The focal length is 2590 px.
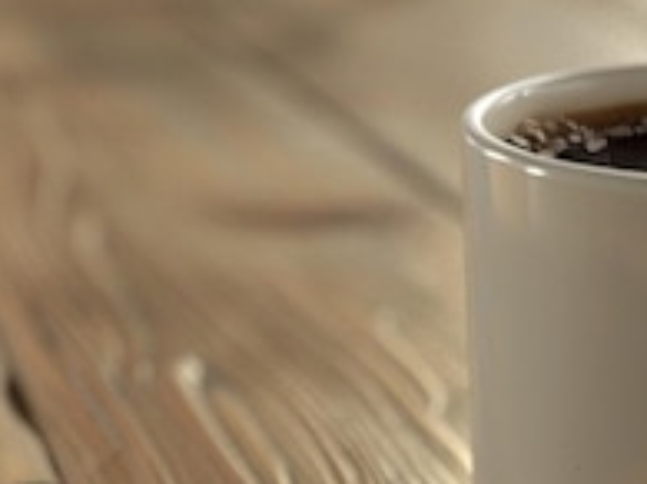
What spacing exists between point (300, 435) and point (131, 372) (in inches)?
3.1

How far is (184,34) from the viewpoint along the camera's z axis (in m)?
1.23

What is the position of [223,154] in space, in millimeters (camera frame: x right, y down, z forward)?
(-39, -35, 1016)

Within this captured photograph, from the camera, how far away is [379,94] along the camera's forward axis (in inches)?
42.8

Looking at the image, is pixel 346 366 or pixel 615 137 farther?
pixel 346 366

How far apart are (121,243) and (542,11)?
39 centimetres

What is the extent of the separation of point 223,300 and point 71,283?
54 millimetres

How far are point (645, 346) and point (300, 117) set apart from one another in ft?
1.75

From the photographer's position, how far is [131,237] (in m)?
0.91

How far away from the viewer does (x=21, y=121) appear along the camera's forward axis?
3.50 ft

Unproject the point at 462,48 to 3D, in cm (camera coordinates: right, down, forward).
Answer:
(6, -9, 117)

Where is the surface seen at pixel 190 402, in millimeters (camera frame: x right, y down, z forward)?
(-38, 46, 738)

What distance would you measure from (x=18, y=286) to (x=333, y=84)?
0.30m

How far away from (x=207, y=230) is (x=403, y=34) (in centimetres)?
31

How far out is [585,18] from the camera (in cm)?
121

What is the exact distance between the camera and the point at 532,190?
56 cm

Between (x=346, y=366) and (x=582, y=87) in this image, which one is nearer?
(x=582, y=87)

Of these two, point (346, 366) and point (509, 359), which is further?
point (346, 366)

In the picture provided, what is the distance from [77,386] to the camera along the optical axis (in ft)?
2.47

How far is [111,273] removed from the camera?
87 cm

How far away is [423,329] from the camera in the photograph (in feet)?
2.61
